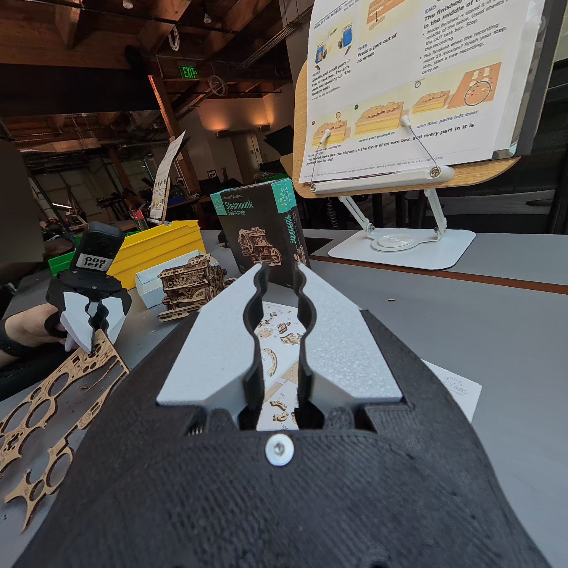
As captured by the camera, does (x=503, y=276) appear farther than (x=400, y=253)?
No

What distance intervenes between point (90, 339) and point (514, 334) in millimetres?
440

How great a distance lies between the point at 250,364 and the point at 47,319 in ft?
1.265

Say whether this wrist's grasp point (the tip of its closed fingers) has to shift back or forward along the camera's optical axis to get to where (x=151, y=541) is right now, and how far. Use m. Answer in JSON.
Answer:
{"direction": "back", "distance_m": 0.114}

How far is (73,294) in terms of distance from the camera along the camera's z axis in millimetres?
310

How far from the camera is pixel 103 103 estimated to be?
13.213 ft

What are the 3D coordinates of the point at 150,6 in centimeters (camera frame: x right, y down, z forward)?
(-204.4, -424.4, 364.7)

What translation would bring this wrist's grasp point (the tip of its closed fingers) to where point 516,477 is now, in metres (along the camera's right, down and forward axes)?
(0.139, 0.127, -0.013)

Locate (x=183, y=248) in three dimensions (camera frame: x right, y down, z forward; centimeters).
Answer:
(-28.4, -10.1, 67.7)

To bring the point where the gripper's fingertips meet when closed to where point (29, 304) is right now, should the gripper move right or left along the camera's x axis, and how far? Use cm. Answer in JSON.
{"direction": "left", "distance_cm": 80.1}

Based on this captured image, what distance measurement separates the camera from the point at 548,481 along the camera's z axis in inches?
5.35

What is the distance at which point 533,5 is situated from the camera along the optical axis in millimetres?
220

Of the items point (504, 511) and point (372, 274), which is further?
point (372, 274)

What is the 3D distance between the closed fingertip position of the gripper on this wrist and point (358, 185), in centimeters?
26.3

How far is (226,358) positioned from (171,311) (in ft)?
1.179

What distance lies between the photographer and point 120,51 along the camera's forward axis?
4029 millimetres

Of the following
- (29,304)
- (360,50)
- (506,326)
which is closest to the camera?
(506,326)

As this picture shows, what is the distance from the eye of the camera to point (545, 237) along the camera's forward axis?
0.361m

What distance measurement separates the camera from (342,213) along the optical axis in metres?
2.142

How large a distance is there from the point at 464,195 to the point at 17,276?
1823mm

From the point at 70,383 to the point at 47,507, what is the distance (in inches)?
3.99

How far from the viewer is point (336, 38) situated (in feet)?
1.187

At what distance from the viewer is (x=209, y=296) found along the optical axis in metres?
0.371

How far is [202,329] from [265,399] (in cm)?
16.1

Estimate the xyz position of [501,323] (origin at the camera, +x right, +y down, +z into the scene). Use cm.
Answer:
(22.0, 4.0, 24.1)

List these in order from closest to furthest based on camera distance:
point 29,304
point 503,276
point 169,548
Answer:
point 169,548, point 503,276, point 29,304

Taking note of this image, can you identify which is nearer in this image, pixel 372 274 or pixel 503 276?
pixel 503 276
